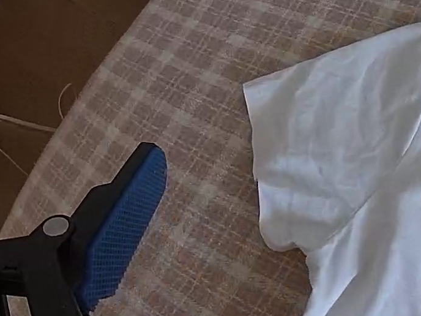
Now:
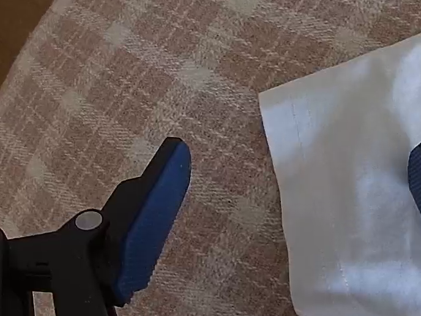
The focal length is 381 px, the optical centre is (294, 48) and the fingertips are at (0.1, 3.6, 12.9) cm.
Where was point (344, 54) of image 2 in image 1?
[286, 64]
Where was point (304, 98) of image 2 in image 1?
[265, 84]
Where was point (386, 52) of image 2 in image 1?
[306, 63]
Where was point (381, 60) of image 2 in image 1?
[303, 66]
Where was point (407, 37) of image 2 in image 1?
[319, 55]
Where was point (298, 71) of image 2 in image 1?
[264, 73]
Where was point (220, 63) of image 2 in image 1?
[223, 71]
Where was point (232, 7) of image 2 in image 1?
[231, 42]
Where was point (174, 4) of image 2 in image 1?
[199, 41]
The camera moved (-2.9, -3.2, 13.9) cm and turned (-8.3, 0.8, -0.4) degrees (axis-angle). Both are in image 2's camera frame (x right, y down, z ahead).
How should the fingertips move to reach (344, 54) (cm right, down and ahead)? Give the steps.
In image 1: (286, 64)
Lens distortion: small
Corrected for the turn = (286, 64) rotated by (8.3, -0.8, 0.4) degrees = (281, 9)
Disparity in x = 281 − 344 = -63 px
Pixels from centre = 281 − 294 = -13 px
Depth = (focal length × move right − pixels from centre × move ahead) ÷ disparity = (381 × (-2.9) − (-13) × 13.9) ÷ (-63) = (-1104.9 − (-180.7)) ÷ (-63) = -924.2 ÷ (-63) = 14.7 cm
Right of the camera = (x − centre x) × depth ÷ focal length = (344 − 294) × 14.7 ÷ 381 = 1.9 cm
Down from the camera = (y − centre y) × depth ÷ focal length = (54 − 48) × 14.7 ÷ 381 = 0.2 cm
From the fingertips = (right, down, depth) − fingertips = (1.9, 0.2, 14.7) − (0.1, 3.6, 12.9) = (1.8, -3.4, 1.8) cm
Would the fingertips close on that exact spot? no
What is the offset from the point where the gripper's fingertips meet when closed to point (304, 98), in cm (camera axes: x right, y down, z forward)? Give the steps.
In image 1: (265, 84)
Lens distortion: small
Corrected for the turn = (265, 84) rotated by (8.3, -0.8, 0.4) degrees = (260, 28)
Disparity in y = 28 − 98 = -70 px
Pixels from centre = 28 − 48 = -20 px
Depth = (focal length × move down − pixels from centre × move ahead) ÷ disparity = (381 × (-3.2) − (-20) × 13.9) ÷ (-70) = (-1219.2 − (-278)) ÷ (-70) = -941.2 ÷ (-70) = 13.4 cm
Right of the camera = (x − centre x) × depth ÷ focal length = (304 − 294) × 13.4 ÷ 381 = 0.4 cm
Down from the camera = (y − centre y) × depth ÷ focal length = (98 − 48) × 13.4 ÷ 381 = 1.8 cm
From the fingertips = (right, down, depth) − fingertips = (0.4, 1.8, 13.4) − (0.1, 3.6, 12.9) = (0.3, -1.8, 0.5) cm
Would the fingertips close on that exact spot? maybe
